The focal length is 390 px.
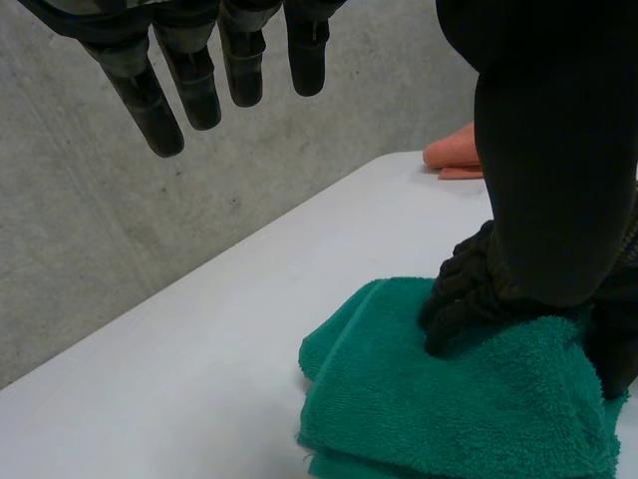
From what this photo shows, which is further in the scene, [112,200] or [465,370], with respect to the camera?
[112,200]

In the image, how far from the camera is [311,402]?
28.4 cm

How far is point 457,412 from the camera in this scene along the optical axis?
0.796 feet

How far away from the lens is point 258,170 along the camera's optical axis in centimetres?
79.0

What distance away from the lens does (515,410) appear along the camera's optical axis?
0.740ft

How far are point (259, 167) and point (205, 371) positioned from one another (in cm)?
47.2

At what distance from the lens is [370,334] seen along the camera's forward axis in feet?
1.068

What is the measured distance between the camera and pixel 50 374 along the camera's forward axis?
1.780 ft

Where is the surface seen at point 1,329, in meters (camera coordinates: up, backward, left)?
(-0.123, -0.548, 0.450)

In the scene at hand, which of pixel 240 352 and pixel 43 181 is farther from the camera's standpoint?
pixel 43 181

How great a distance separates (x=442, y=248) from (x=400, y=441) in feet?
0.931

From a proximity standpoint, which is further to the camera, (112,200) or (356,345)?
(112,200)

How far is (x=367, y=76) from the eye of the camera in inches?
37.74

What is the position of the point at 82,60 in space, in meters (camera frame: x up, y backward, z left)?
(0.271, -0.575, 0.353)

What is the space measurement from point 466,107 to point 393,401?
3.968 ft

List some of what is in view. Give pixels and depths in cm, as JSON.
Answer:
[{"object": "orange cloth", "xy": [454, 154], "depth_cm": 67.1}, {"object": "towel", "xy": [449, 400], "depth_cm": 25.2}]

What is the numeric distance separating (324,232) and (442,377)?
1.380 feet

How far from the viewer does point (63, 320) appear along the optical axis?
23.49 inches
